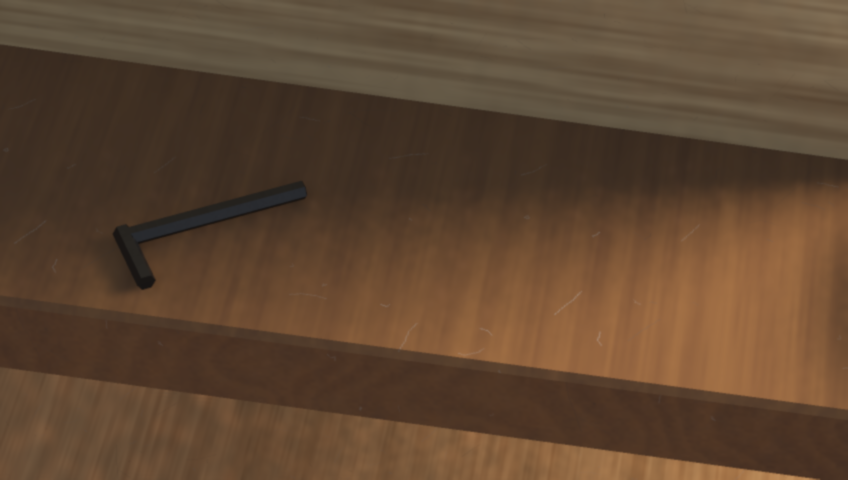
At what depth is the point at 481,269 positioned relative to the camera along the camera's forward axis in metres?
0.777

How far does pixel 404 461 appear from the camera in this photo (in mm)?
1693

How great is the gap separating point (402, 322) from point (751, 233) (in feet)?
0.353

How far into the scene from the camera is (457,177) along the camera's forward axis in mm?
804

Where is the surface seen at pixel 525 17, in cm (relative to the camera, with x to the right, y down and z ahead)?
(3.0, -6.5, 79.7)

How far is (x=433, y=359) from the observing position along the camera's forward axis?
0.754 meters

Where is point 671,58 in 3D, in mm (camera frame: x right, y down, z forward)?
(72, -53, 798)

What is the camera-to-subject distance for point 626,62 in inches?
31.57

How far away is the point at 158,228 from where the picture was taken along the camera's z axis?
779mm

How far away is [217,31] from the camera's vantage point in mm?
821

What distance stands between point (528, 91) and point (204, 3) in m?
0.100

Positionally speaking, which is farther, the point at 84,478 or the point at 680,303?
the point at 84,478

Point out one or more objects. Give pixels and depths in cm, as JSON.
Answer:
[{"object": "hex key", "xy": [193, 221], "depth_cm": 78.2}]

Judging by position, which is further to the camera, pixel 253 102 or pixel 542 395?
pixel 253 102

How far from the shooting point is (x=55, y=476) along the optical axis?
1.677 m

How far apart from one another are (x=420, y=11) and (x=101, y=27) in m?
0.100

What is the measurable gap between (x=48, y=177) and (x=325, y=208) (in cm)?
8.2

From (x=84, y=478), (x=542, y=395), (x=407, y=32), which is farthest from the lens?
(x=84, y=478)
